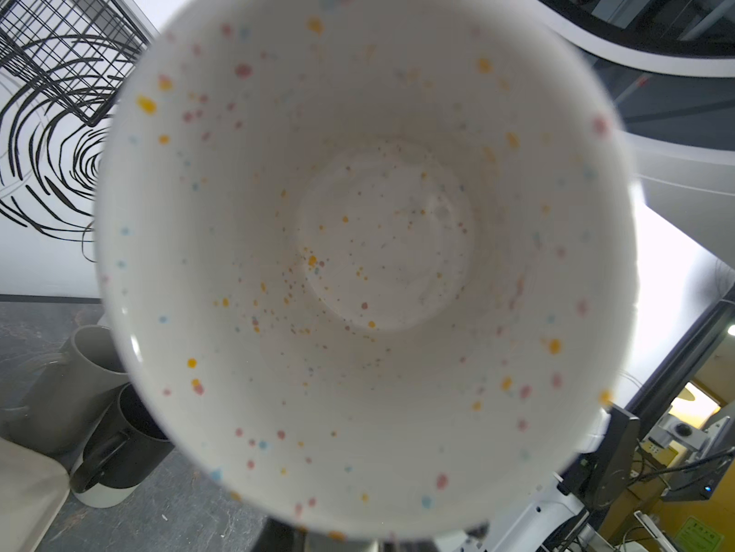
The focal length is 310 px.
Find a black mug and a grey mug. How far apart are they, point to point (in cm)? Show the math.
Black mug: pixel (126, 447), depth ≈ 32.0 cm
Grey mug: pixel (52, 418), depth ≈ 33.2 cm
Difference in the image plane ≈ 9.1 cm
Depth difference = 33.2 - 32.0 = 1.2 cm
Total distance = √(difference in the image plane² + depth difference²) = √(9.1² + 1.2²) = 9.2 cm
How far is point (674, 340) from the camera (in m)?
0.683
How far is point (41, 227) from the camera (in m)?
0.483
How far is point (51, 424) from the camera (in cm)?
33.3
